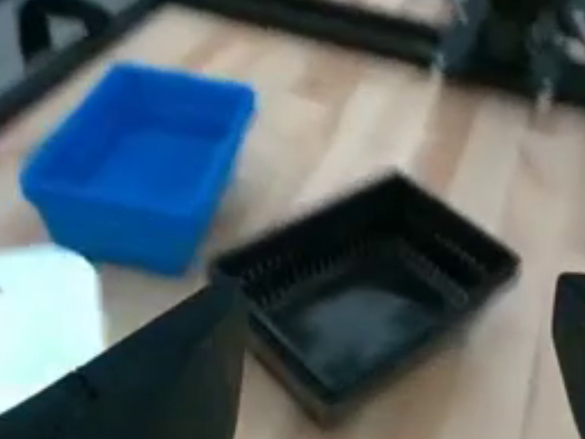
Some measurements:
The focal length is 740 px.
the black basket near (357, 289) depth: 50.4 cm
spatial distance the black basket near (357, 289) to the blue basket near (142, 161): 19.8 cm
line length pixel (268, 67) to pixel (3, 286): 43.9 cm
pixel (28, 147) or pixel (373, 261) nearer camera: pixel (373, 261)
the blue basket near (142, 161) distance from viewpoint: 57.7 cm
